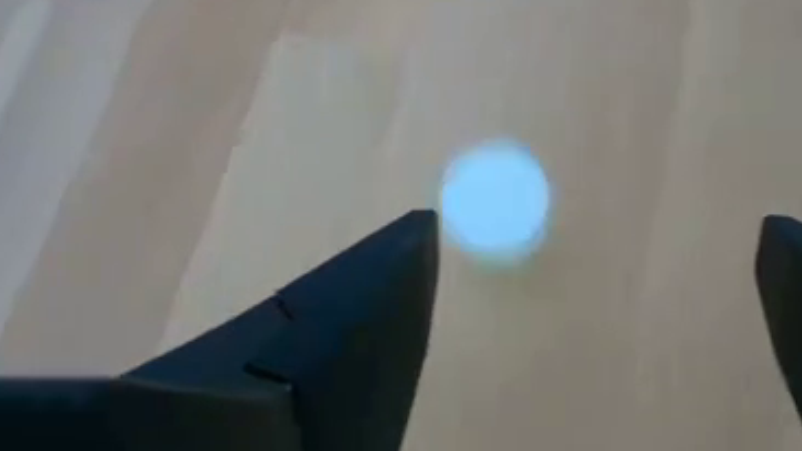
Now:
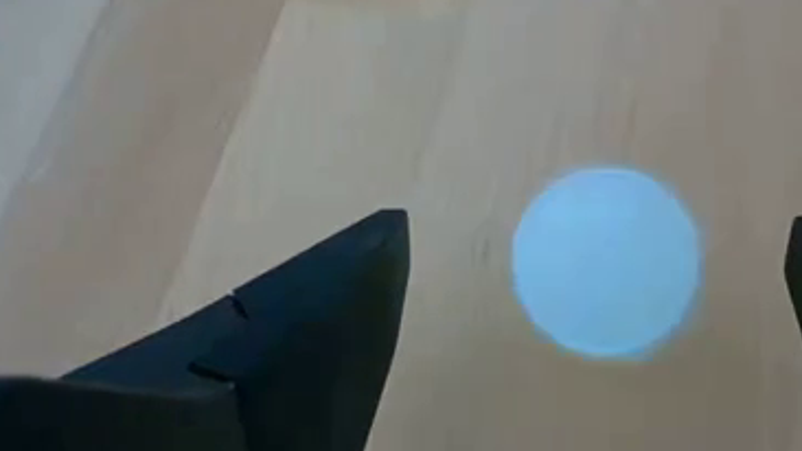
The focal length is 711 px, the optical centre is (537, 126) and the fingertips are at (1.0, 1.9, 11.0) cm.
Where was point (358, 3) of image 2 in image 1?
[329, 43]
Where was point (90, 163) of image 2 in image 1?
[127, 166]
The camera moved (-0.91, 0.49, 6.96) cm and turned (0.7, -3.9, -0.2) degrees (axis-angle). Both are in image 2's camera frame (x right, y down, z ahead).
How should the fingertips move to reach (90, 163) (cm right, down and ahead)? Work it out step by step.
In image 1: (127, 166)
Lens distortion: small
Without the rotation = (127, 166) rotated by (-0.7, 3.9, 0.2) degrees = (189, 172)
Shift in x = 189 - 90 = 99 px
Pixels from centre = 189 - 537 = -348 px
Depth = (focal length * move right - pixels from centre * move ahead) / shift = (711 * (-0.91) - (-348) * 6.96) / 99 = (-647.01 - (-2422.08)) / 99 = 1775.07 / 99 = 17.9 cm
Right of the camera = (x - centre x) * depth / focal length = (90 - 537) * 17.9 / 711 = -11.3 cm
Down from the camera = (y - centre y) * depth / focal length = (163 - 126) * 17.9 / 711 = 0.9 cm
Offset = (right, down, depth) - fingertips = (-11.3, 0.9, 17.9) - (1.0, 1.9, 11.0) = (-12.3, -1.0, 6.9) cm
Would the fingertips close on that exact spot? no
